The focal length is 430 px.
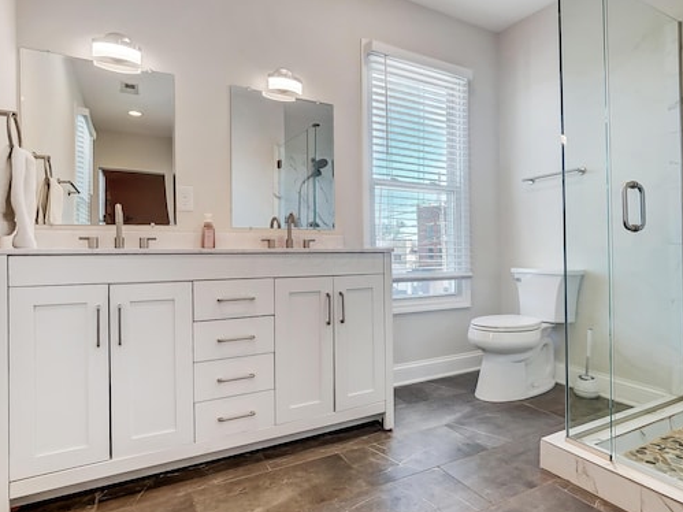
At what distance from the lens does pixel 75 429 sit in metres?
1.53

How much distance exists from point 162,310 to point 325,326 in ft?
2.20

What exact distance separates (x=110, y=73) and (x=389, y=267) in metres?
1.59

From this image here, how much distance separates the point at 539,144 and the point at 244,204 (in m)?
2.02

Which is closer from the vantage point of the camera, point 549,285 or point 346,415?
point 346,415

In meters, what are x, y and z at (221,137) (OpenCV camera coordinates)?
(-0.61, -0.61, 2.27)

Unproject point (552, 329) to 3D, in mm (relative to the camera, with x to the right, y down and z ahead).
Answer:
(1291, 447, 2569)

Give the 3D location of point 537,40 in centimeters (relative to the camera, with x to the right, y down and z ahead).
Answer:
(136, -150, 291)

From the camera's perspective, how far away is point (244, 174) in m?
2.31

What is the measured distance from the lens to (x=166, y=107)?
2.16 meters

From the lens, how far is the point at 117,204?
205cm

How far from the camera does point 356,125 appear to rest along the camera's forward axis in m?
2.63

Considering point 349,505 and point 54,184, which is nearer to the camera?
point 349,505

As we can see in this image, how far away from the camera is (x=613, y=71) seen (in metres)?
2.05

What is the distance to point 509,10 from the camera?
2.89 metres

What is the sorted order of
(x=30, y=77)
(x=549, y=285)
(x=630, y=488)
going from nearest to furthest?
1. (x=630, y=488)
2. (x=30, y=77)
3. (x=549, y=285)

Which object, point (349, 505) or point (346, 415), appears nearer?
point (349, 505)

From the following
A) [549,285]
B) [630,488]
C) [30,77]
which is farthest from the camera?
[549,285]

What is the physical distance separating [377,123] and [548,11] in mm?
1427

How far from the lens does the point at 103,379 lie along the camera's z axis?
1562 mm

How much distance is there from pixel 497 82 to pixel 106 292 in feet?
9.69

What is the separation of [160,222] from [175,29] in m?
0.96

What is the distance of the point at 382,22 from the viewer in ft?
8.93
